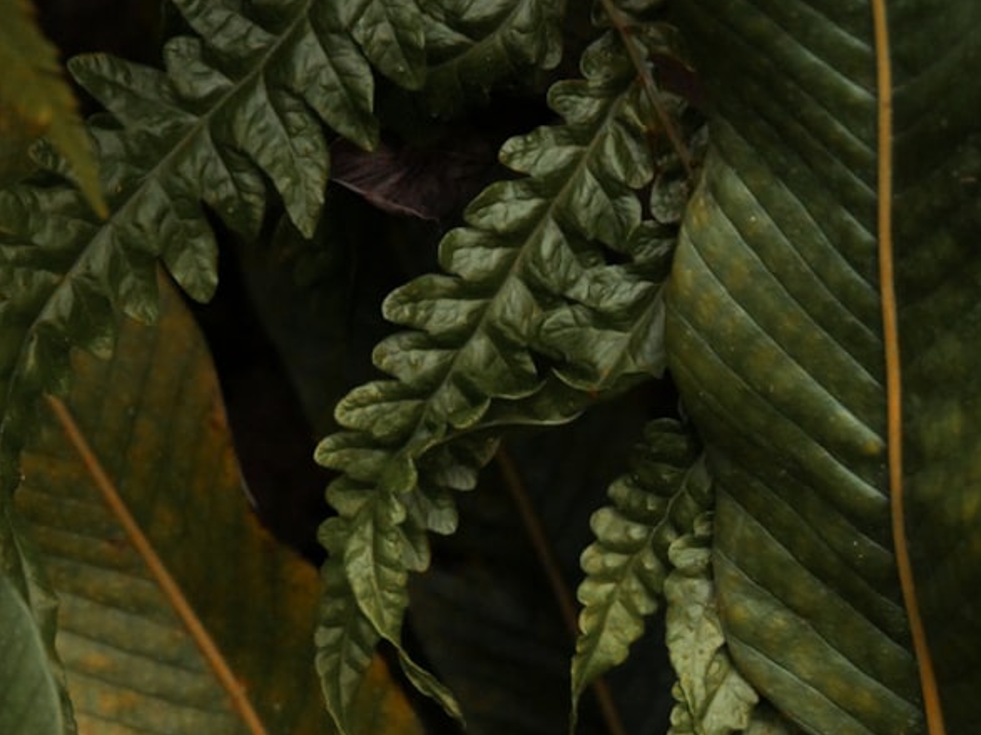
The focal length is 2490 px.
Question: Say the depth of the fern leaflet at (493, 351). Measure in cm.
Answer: about 44.2 cm

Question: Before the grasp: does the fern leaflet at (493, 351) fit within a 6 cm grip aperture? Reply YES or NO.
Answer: YES

